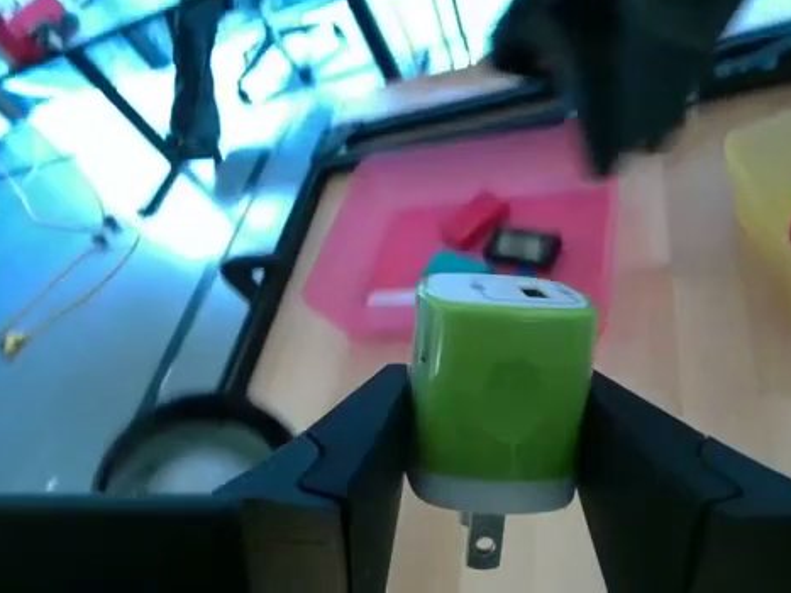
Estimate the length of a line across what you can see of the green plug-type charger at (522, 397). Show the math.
Physical size ≈ 2.8 cm
Endpoints: (412, 388), (586, 403)
Apparent size = sqrt((586 - 412)^2 + (403 - 388)^2) = 175 px
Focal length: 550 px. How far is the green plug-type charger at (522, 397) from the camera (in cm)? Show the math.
Distance = focal length * physical size / apparent size = 550 * 2.8 / 175 = 8.8 cm
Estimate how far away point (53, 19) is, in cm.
211.7
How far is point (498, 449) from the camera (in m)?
0.087
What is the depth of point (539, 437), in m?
0.087
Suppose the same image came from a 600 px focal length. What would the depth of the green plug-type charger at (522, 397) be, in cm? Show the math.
Distance = focal length * physical size / apparent size = 600 * 2.8 / 175 = 9.6 cm
